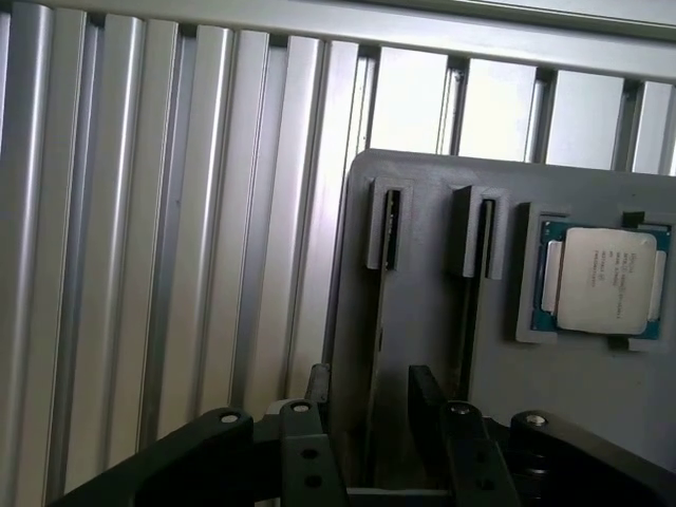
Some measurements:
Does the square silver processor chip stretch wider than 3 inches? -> no
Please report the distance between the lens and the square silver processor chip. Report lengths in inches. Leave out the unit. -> 6.5
